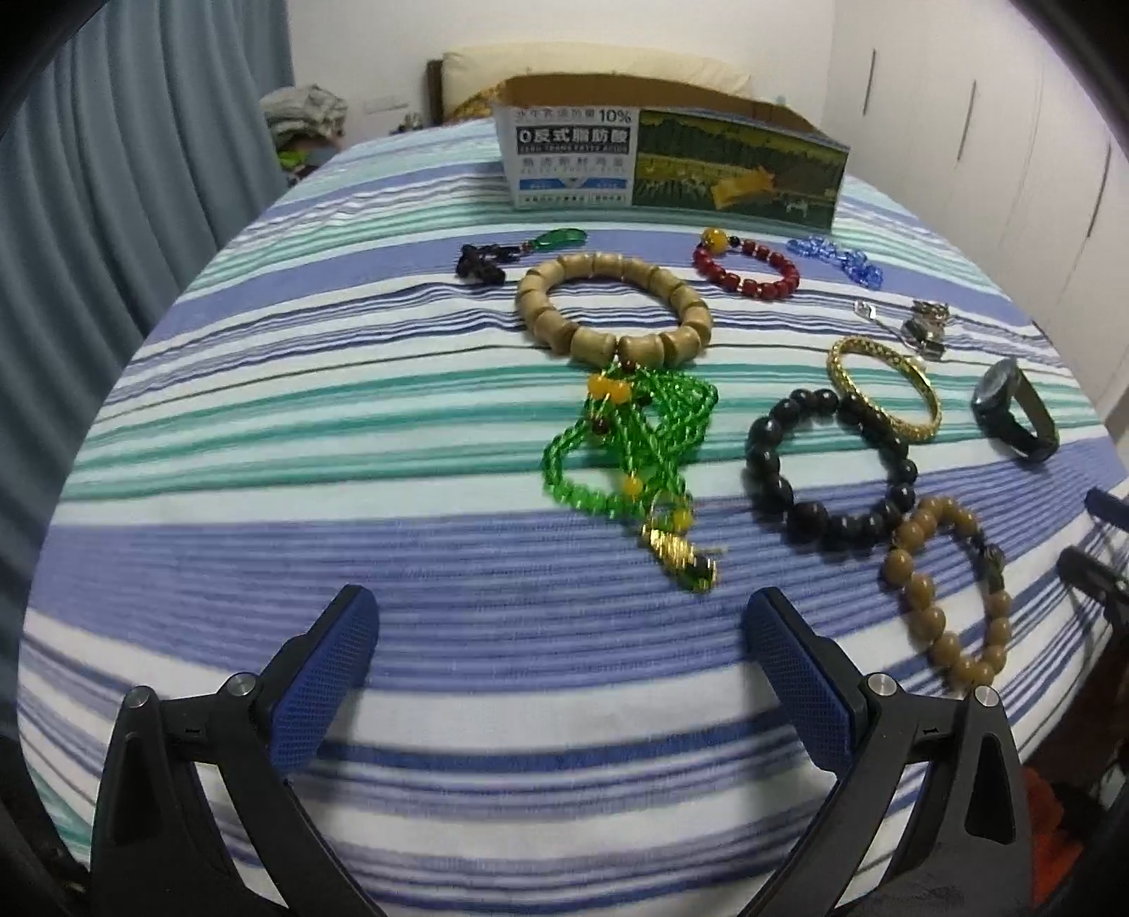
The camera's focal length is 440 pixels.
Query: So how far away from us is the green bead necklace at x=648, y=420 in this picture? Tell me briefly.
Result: 5.8 in.
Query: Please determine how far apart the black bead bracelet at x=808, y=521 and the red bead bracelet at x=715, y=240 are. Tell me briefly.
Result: Approximately 7.5 in.
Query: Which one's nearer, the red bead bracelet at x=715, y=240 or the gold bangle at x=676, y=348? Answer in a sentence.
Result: The gold bangle is nearer the lens.
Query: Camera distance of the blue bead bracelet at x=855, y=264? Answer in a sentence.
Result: It's about 9.3 in away.
